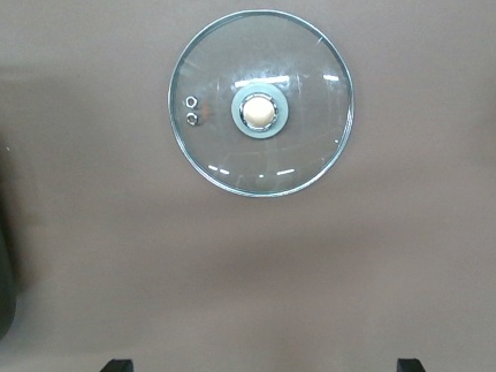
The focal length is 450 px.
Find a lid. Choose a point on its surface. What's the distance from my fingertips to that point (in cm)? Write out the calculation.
Where the fingertips would meet: at (266, 369), depth ≈ 16.4 cm
Lid: at (261, 89), depth ≈ 57.0 cm
Ahead = object depth - fingertip depth = 57.0 - 16.4 = 40.6 cm
Right of the fingertips ≈ -3.2 cm
Down from the fingertips ≈ -20.5 cm
Straight-line distance = √(ahead² + right² + down²) = √(40.6² + (-3.2)² + (-20.5)²) = 45.6 cm
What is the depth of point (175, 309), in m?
0.66
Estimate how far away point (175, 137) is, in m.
0.59
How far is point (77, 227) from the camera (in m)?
0.62
